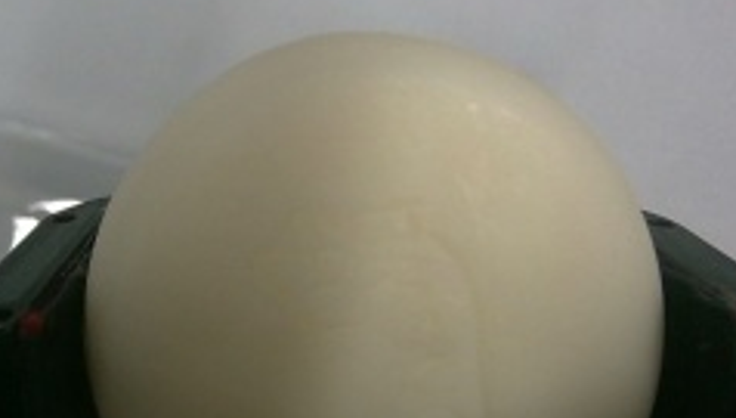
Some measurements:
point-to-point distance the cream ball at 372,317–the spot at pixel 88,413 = 0.037 metres
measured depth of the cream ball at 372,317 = 0.068 metres
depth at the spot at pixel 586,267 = 0.073 metres
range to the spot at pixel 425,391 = 0.069 metres
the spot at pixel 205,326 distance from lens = 0.069 metres
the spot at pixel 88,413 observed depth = 0.076 metres
